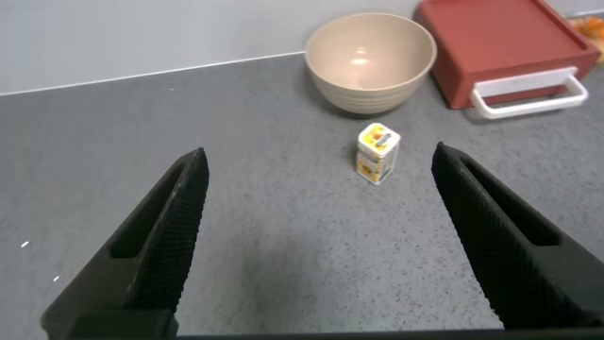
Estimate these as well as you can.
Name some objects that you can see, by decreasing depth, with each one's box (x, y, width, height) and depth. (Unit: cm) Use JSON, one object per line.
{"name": "beige bowl", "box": [306, 13, 131, 100], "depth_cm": 55.8}
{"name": "red box with white handle", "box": [414, 0, 186, 119], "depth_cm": 46.8}
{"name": "small yellow white box", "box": [356, 123, 44, 62], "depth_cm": 39.1}

